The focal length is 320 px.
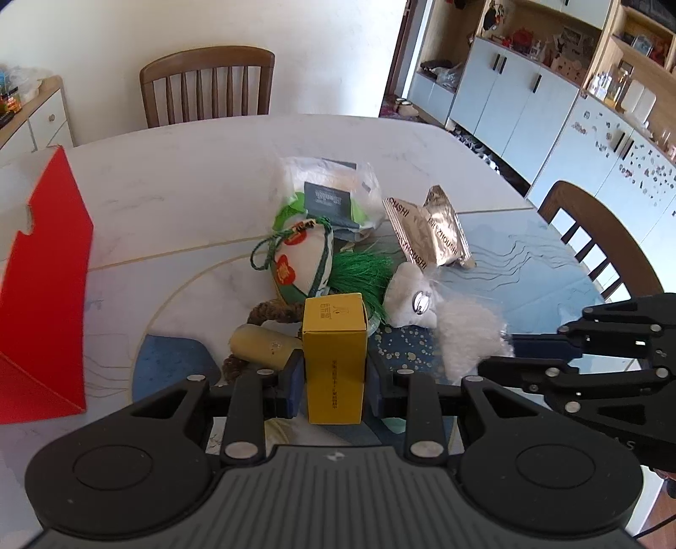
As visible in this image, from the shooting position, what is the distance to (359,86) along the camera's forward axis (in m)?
1.151

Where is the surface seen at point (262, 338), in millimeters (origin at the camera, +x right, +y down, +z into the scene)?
(-48, 38, 204)

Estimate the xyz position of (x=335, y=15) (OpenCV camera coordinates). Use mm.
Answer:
(3, -977, 859)

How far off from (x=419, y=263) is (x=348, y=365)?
6.37 inches

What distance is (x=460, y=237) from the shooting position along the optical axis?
0.301 meters

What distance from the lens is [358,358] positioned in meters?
0.144

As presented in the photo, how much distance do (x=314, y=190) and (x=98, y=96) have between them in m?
1.104

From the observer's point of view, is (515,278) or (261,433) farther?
(515,278)

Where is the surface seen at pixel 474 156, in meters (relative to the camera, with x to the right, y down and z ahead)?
(0.262, -0.235, 0.520)

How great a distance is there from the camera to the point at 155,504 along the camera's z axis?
0.039 m

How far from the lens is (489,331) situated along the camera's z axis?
17.0 cm

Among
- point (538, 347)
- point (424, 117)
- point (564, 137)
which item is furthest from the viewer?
point (424, 117)

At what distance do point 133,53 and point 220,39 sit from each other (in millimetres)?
311

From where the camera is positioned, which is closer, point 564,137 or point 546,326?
point 546,326

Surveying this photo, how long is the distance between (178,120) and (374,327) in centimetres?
107.3

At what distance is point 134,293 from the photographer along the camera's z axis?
23.7 centimetres

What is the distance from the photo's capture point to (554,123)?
1460mm

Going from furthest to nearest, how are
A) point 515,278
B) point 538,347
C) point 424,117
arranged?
point 424,117, point 515,278, point 538,347

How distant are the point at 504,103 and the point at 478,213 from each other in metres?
2.072

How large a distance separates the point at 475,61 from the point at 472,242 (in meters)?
2.411

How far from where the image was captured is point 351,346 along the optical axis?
5.56 inches

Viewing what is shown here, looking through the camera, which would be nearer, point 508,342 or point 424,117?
point 508,342

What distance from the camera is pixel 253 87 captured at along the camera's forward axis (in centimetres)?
93.3
